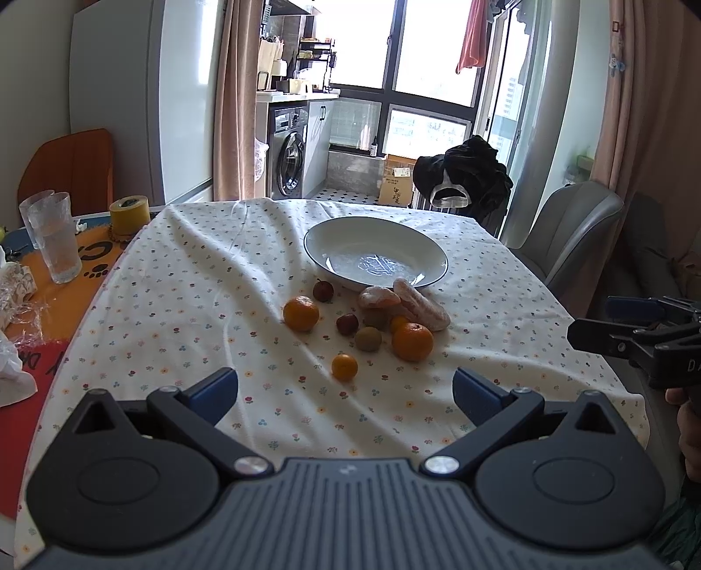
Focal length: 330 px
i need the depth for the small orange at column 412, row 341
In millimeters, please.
Approximately 328 mm.

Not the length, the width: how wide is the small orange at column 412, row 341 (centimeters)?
Best guess: 4.4 cm.

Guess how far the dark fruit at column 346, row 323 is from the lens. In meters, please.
The camera is 0.356 m from the dark fruit at column 346, row 323.

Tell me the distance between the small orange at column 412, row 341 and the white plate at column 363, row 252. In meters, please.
Roughly 0.219 m in a straight line.

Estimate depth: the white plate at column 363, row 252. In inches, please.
It's about 20.1 in away.

